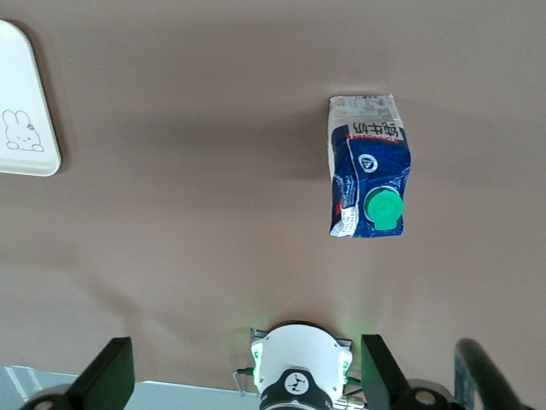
up or down, tool frame, gripper line to the milk at (369,166), how far
Tell me briefly.
Shift 69 millimetres up to line up.
How far ahead of the fingertips is the milk at (369,166), measured along the gripper's pointing direction? Tell me briefly.
172 millimetres from the fingertips.
How far left/right must the TCP travel to sit in line with the milk at (369,166)? Tell me briefly.
Best guess: 95 millimetres to the right.
